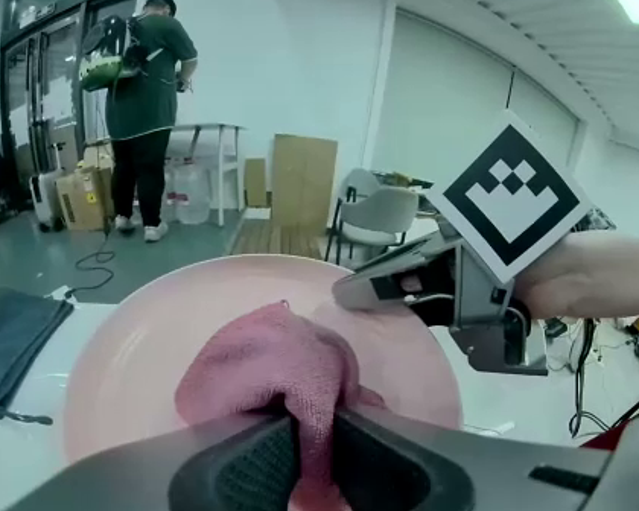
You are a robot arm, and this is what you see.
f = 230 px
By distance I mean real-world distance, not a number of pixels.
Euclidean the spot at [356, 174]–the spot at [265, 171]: 0.93 metres.
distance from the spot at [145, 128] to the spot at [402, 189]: 1.52 metres.
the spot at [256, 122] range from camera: 2.09 metres.
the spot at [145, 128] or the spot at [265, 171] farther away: The spot at [265, 171].
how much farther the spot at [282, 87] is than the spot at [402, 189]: 0.76 metres.
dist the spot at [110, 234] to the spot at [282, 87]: 1.96 metres.
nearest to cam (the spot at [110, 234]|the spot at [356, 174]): The spot at [110, 234].
